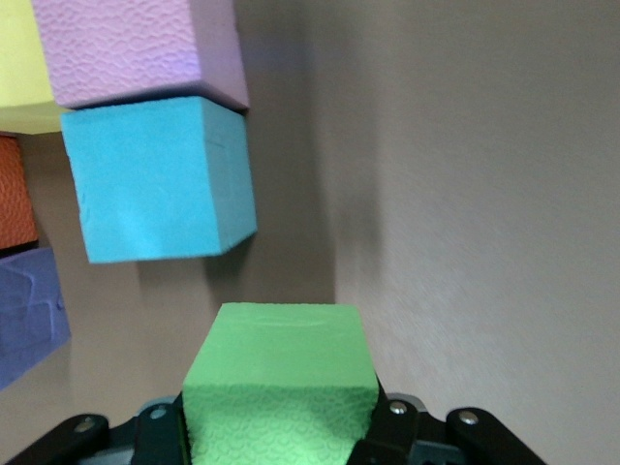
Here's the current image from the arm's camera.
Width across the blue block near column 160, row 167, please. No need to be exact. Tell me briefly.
About 77 millimeters, judging by the image.

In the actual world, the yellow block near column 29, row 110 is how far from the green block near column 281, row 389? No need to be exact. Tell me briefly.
151 millimeters or so.

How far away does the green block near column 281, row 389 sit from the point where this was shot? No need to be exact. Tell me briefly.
The depth is 114 millimeters.

